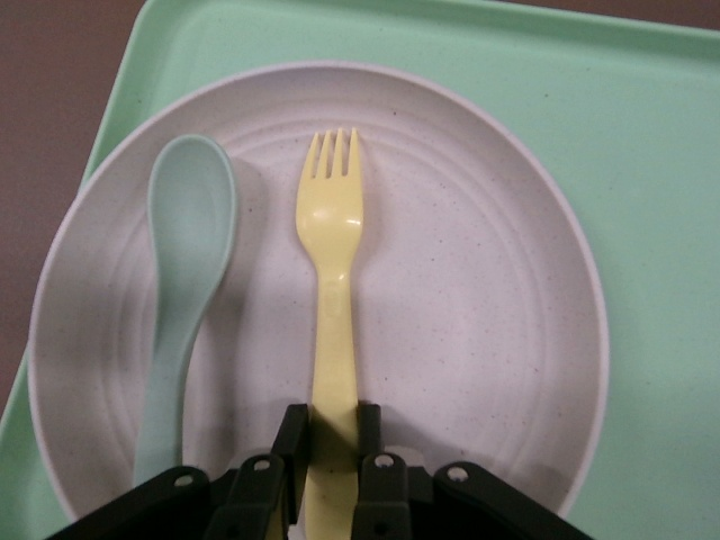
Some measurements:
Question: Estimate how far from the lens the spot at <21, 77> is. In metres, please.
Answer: 0.200

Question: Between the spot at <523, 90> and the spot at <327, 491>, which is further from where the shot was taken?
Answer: spot at <523, 90>

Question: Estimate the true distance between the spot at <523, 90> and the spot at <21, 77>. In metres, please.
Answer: 0.225

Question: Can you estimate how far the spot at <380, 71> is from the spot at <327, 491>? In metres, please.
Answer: 0.140

